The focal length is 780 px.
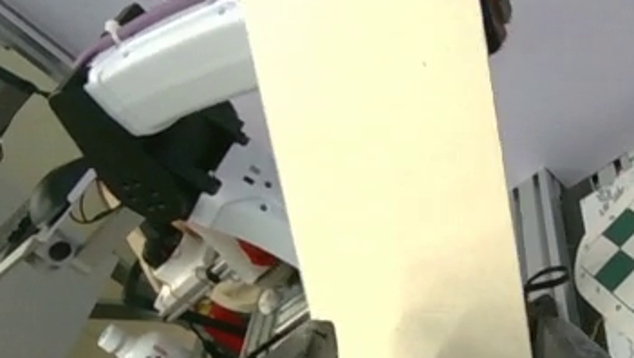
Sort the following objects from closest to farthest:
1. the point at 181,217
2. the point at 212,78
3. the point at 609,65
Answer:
the point at 212,78 → the point at 181,217 → the point at 609,65

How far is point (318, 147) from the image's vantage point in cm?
17.0

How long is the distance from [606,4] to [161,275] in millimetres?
1116

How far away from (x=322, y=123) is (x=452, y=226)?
1.47 inches

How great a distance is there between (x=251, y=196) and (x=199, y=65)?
0.131m

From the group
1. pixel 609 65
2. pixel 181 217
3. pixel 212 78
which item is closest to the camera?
pixel 212 78

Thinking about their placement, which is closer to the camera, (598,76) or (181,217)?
(181,217)

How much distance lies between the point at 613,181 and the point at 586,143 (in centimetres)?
7.7

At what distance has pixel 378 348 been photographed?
174 millimetres

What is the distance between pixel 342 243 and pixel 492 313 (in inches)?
1.61

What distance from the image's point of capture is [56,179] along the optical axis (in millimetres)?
846

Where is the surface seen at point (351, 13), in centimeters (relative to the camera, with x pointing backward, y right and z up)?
(-15.6, 0.7, 3.2)

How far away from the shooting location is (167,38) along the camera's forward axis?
0.473 meters

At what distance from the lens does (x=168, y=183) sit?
564 millimetres

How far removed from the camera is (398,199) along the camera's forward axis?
0.518ft

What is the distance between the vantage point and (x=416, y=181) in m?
0.153

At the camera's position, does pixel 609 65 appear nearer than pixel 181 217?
No

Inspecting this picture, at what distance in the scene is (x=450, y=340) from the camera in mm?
156

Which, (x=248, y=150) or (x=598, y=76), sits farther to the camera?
(x=598, y=76)

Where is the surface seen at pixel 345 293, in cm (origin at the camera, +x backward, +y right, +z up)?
(-17.7, 0.7, -2.6)

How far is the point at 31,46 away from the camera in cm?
89.3

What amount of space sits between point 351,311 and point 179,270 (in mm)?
1459

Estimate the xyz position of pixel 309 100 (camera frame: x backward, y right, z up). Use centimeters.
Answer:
(-16.9, -0.1, 1.6)
